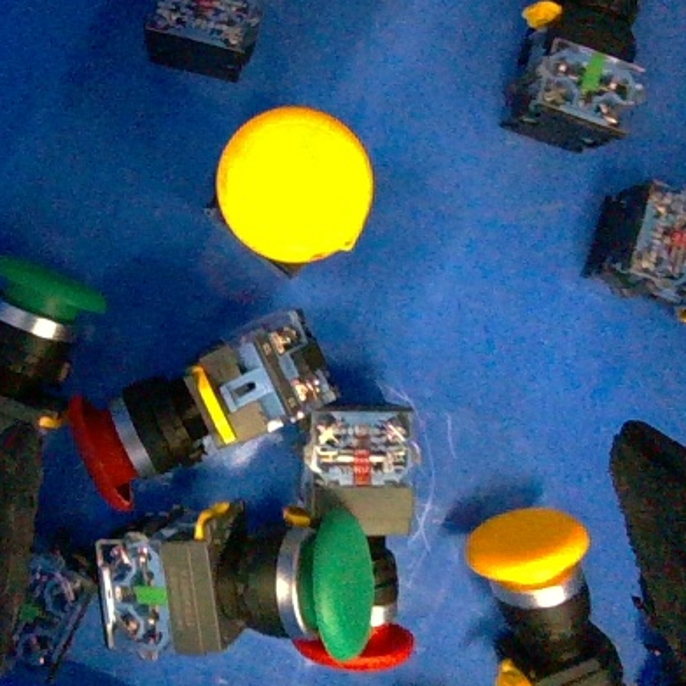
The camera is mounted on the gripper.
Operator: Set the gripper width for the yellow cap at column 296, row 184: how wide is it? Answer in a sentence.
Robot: I'd put it at 3.6 centimetres.
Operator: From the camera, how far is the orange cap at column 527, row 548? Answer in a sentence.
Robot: The orange cap at column 527, row 548 sits about 20.5 centimetres away.
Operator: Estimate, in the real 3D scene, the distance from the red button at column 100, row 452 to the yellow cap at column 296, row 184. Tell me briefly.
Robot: Best guess: 9.2 centimetres.
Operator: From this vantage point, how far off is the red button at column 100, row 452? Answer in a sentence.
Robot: I'd say 19.0 centimetres.
